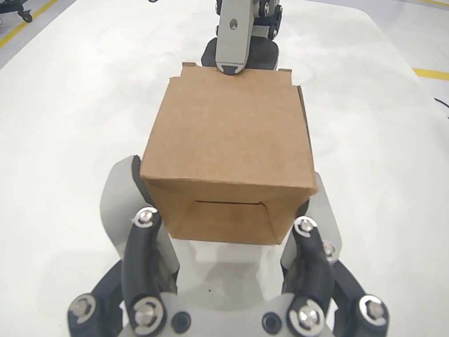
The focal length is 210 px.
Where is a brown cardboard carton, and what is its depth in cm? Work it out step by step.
Position in the image: (226, 164)
Opposite edges: (146, 148), (312, 160)
Span in the image = √((312 − 146)² + (160 − 148)²) = 166 px
Physical span ≈ 7.8 cm
Depth = focal length × physical span ÷ span in the image = 210 × 7.8 ÷ 166 = 9.9 cm
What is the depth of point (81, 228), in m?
0.158
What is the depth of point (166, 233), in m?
0.089
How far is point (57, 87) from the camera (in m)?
0.244
